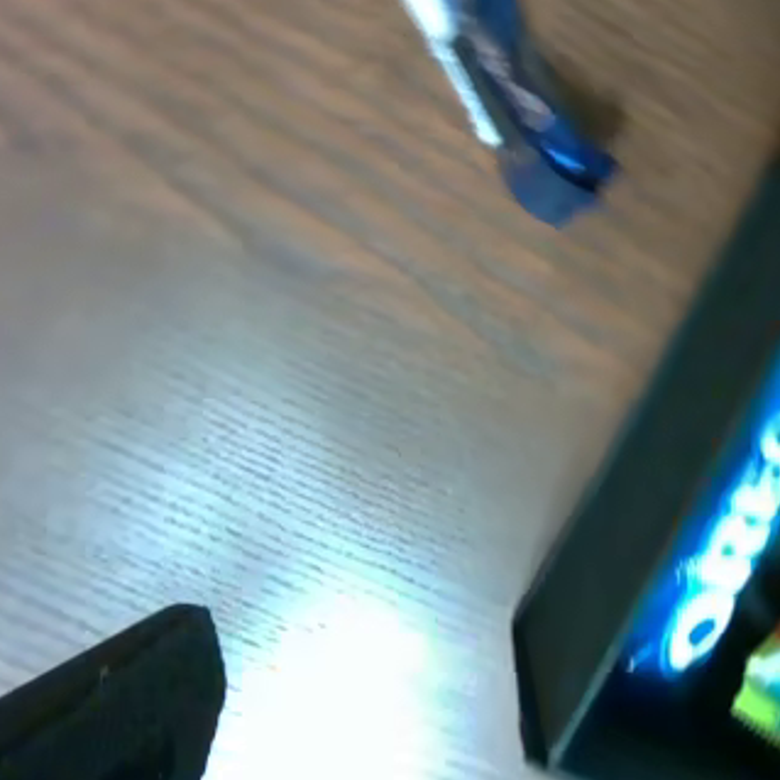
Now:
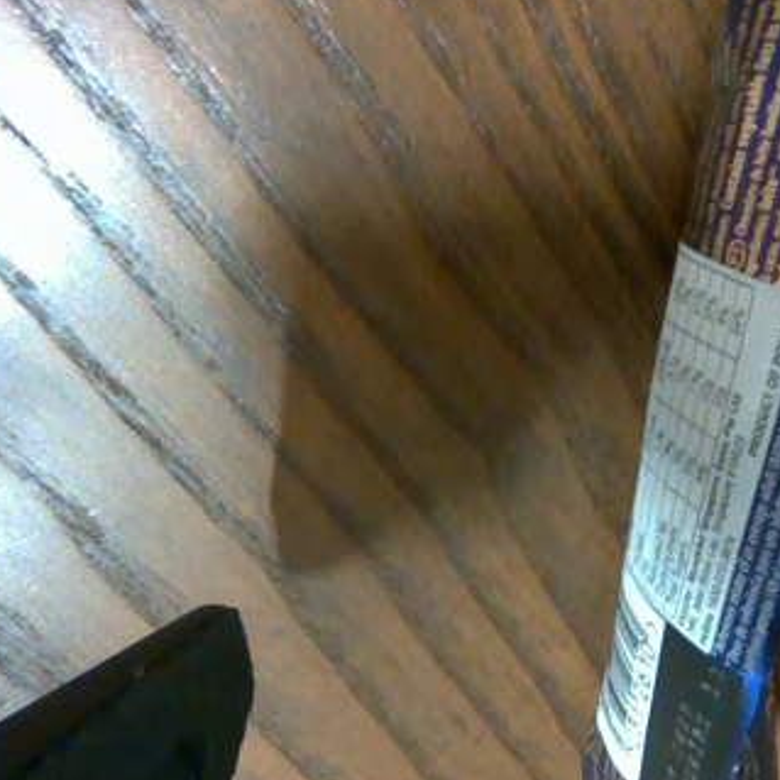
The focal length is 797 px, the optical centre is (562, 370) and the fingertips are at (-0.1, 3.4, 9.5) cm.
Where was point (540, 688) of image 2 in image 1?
[464, 179]
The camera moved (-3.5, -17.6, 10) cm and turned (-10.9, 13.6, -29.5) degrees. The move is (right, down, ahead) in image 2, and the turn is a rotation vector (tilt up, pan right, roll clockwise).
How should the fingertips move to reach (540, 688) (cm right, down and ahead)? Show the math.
Match in image 1: (464, 179)
Lens distortion: small
Without the rotation = (464, 179) rotated by (10.9, -13.6, 29.5) degrees = (421, -76)
Shift in y = -76 - 688 = -764 px
Pixels from centre = -76 - 370 = -446 px
Depth = (focal length * move down - pixels from centre * move ahead) / shift = (797 * (-17.6) - (-446) * 10) / (-764) = (-14027.2 - (-4460)) / (-764) = -9567.2 / (-764) = 12.5 cm
Right of the camera = (x - centre x) * depth / focal length = (540 - 562) * 12.5 / 797 = -0.3 cm
Down from the camera = (y - centre y) * depth / focal length = (688 - 370) * 12.5 / 797 = 5.0 cm
Offset = (right, down, depth) - fingertips = (-0.3, 5.0, 12.5) - (-0.1, 3.4, 9.5) = (-0.2, 1.6, 3.0) cm
Between the fingers? no
